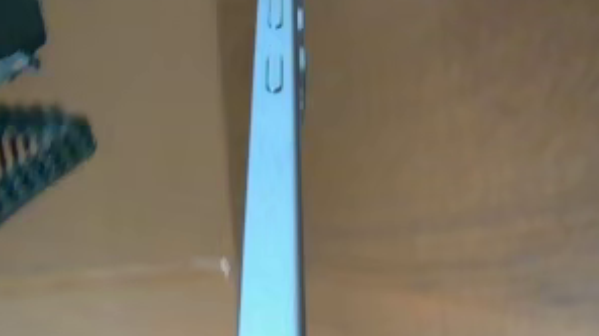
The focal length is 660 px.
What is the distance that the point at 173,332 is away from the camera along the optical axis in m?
0.852

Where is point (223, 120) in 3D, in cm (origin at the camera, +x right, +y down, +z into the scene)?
(-10.3, -6.3, 89.8)

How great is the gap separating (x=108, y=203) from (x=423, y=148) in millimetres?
565

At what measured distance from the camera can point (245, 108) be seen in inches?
31.56

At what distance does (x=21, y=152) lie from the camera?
0.233 meters

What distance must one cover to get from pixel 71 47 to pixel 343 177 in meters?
0.509

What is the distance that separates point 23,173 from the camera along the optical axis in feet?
0.760

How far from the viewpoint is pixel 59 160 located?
0.774 ft

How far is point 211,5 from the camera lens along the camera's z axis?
36.08 inches

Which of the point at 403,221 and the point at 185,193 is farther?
the point at 185,193

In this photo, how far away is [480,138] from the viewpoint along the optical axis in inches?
13.05

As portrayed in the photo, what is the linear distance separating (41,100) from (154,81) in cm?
14.7

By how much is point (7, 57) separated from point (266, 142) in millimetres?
76

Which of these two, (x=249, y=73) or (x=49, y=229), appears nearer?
(x=249, y=73)

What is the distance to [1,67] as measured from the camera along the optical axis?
148 mm

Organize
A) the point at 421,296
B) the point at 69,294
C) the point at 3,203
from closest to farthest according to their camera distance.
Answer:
1. the point at 3,203
2. the point at 421,296
3. the point at 69,294

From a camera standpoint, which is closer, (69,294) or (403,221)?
(403,221)

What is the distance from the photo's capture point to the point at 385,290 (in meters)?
0.444

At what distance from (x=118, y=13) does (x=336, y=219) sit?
50.5cm

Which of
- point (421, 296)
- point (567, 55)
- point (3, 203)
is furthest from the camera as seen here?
point (421, 296)

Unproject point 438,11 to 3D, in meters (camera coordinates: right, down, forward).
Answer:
(0.075, -0.084, 0.368)

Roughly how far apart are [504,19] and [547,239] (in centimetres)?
10.3

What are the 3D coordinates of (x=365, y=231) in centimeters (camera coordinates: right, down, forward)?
(4.7, 4.6, 47.2)
